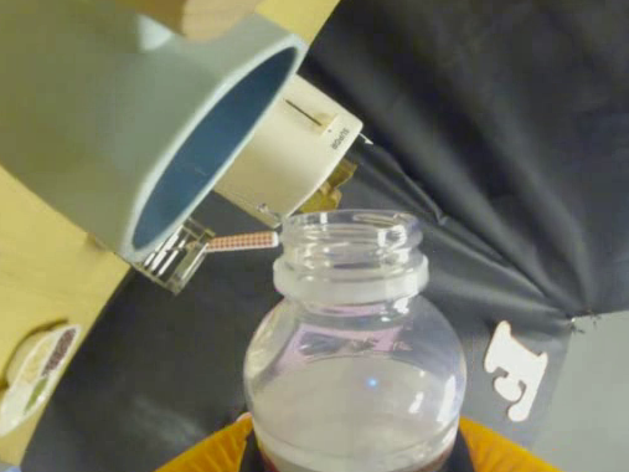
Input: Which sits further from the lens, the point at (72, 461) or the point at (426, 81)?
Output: point at (426, 81)
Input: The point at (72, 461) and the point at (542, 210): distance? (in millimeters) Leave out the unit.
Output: 1408
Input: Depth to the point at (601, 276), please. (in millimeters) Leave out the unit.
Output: 1199
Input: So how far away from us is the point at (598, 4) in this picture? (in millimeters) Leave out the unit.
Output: 582
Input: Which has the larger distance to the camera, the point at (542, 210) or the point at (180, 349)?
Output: point at (542, 210)
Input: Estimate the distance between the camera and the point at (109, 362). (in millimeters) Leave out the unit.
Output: 650
